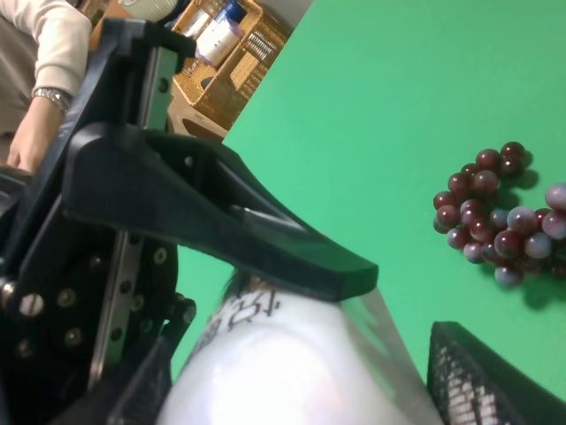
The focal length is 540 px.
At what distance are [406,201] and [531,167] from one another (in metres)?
0.118

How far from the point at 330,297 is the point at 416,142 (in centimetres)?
47.0

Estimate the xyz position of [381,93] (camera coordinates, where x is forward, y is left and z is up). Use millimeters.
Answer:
(622, -112, 139)

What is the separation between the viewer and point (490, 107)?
0.512m

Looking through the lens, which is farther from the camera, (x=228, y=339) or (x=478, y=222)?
(x=478, y=222)

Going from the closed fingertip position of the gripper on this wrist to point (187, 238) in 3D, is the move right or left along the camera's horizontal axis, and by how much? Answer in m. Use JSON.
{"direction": "left", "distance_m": 0.025}

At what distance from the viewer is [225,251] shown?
0.124 meters

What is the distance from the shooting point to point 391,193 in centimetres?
54.9

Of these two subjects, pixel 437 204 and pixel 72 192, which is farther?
pixel 437 204

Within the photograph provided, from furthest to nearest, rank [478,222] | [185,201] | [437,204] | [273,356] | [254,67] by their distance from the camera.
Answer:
1. [254,67]
2. [437,204]
3. [478,222]
4. [185,201]
5. [273,356]

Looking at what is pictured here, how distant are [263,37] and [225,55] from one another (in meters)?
0.257

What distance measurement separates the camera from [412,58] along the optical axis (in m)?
0.612

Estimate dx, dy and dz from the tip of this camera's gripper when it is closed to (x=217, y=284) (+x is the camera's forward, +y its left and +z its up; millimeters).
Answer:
(558, 86, -59)

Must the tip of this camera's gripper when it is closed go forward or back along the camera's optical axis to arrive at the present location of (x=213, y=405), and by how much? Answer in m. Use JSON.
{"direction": "back", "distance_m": 0.032}

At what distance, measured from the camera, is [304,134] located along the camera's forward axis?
0.687 meters

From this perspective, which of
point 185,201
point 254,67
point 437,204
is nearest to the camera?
point 185,201

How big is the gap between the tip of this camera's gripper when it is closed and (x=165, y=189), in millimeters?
48

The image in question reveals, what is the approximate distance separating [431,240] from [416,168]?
8.4cm

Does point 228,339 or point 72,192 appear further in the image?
point 72,192

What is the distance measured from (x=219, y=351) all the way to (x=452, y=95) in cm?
50.8

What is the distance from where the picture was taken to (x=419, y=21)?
0.629 metres

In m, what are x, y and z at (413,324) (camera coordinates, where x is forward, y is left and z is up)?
(0.466, -0.111, -0.095)

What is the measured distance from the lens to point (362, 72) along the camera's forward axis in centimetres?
66.1

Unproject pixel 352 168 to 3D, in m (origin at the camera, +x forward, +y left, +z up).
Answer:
(0.603, -0.076, 0.051)

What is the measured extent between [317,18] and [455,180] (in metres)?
0.420

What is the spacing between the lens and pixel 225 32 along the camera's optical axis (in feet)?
4.890

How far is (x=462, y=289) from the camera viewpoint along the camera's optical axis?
44.9cm
